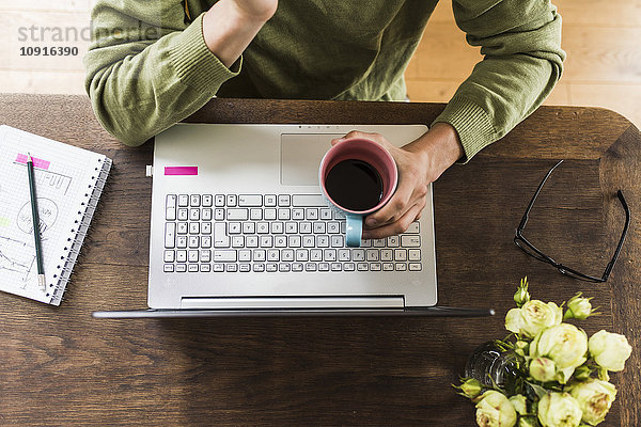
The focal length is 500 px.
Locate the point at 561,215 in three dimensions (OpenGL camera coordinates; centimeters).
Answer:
(40, 0, -82)

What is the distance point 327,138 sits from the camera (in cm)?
80

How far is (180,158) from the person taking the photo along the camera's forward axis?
0.78 meters

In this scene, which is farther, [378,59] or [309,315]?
[378,59]

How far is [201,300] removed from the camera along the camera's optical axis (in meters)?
0.74

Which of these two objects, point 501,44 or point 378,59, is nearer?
point 501,44

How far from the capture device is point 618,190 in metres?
0.84

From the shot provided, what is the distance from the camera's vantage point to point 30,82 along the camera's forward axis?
151cm

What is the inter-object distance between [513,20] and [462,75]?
862 millimetres

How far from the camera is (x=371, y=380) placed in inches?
29.8

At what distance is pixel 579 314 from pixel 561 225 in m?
0.29

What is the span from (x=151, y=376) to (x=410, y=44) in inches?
29.0

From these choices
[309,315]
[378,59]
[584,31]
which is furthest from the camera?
[584,31]

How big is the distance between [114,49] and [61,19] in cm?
99

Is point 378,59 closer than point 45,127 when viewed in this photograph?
No

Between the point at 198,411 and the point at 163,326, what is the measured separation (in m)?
0.13

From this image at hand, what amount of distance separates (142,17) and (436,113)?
472mm

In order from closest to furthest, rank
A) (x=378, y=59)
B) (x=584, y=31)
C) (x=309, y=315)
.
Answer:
(x=309, y=315) < (x=378, y=59) < (x=584, y=31)

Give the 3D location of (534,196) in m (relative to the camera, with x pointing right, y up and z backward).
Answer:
(0.35, 0.03, -0.82)

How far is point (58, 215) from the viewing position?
0.76m

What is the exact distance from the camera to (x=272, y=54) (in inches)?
34.4

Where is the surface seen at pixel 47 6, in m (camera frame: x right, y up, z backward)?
(-0.82, 0.62, -1.52)

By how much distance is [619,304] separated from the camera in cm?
80
